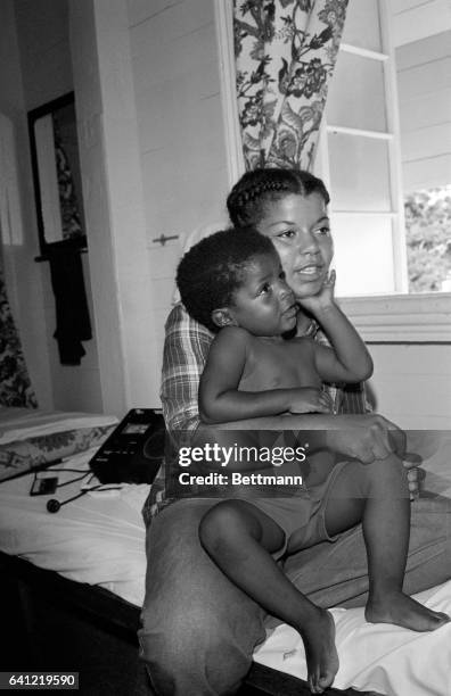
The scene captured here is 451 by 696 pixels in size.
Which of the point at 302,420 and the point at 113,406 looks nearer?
the point at 302,420

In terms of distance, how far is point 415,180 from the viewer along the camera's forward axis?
12.8 ft

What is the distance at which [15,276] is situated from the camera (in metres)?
3.72

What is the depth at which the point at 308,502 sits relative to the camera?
1.01 metres

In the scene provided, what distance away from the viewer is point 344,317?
3.87 ft

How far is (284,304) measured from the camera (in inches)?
44.9

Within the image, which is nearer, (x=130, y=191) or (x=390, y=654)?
(x=390, y=654)

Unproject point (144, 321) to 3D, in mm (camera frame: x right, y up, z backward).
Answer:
(-350, 115, -2822)

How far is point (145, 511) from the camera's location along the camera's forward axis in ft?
3.96

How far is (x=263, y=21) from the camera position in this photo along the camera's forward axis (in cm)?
197

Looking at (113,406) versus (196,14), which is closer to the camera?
(196,14)

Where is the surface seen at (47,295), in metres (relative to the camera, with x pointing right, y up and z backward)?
(-0.98, 0.29, -3.62)

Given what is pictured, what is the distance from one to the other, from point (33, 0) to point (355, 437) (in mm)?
3370

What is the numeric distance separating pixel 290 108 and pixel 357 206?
46 cm

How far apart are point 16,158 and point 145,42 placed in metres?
1.23

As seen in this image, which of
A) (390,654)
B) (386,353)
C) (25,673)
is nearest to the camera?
(390,654)

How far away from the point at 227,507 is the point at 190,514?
0.11 metres

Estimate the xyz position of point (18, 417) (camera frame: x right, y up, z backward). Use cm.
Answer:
(-86, -29, -273)

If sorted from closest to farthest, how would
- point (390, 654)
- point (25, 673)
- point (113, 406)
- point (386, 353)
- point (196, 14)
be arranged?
point (390, 654)
point (25, 673)
point (386, 353)
point (196, 14)
point (113, 406)

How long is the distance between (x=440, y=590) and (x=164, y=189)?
2.08 metres

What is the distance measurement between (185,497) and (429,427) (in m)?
1.12

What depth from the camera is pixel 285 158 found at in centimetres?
197

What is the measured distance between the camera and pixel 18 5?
3.56 metres
